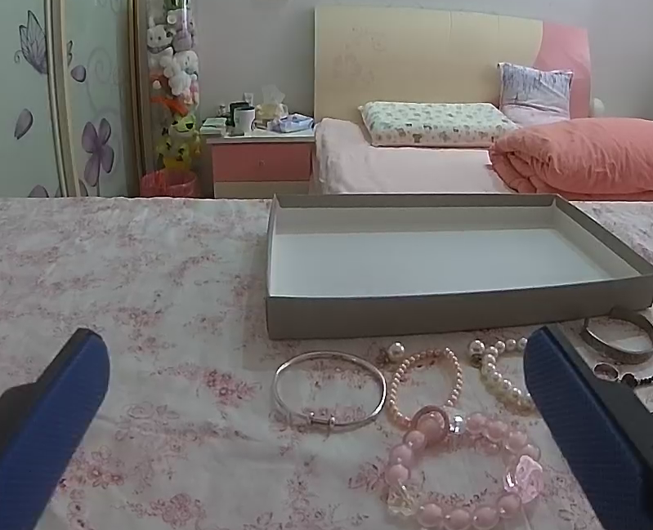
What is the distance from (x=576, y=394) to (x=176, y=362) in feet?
0.917

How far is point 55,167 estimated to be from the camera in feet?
4.943

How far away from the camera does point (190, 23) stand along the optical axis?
2.003m

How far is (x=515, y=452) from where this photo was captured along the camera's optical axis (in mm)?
254

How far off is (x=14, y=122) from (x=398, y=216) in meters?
1.244

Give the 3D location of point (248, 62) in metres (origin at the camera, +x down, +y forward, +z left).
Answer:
(-0.972, 2.266, 0.381)

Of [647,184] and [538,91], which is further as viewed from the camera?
[538,91]

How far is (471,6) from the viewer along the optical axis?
2.204m

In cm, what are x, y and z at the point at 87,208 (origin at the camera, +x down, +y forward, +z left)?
(-6.2, 56.2, 29.2)

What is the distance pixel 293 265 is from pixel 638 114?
2933 millimetres

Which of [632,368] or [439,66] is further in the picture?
[439,66]

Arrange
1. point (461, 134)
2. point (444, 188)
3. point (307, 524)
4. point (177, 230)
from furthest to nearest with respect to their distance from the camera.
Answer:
point (461, 134)
point (444, 188)
point (177, 230)
point (307, 524)

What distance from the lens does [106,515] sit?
0.678 ft

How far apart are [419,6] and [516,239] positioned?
2.105 meters

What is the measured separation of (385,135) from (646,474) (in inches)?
78.44

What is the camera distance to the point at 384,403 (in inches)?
11.59

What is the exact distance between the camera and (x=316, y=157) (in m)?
2.020

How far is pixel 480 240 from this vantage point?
0.500 metres

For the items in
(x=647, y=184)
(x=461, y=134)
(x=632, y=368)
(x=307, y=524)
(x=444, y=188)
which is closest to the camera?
(x=307, y=524)

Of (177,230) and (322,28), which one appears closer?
(177,230)

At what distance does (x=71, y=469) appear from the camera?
0.228 metres

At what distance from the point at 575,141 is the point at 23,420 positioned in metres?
1.536

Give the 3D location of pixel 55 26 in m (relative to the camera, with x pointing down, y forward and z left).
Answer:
(-0.757, 1.341, 0.899)
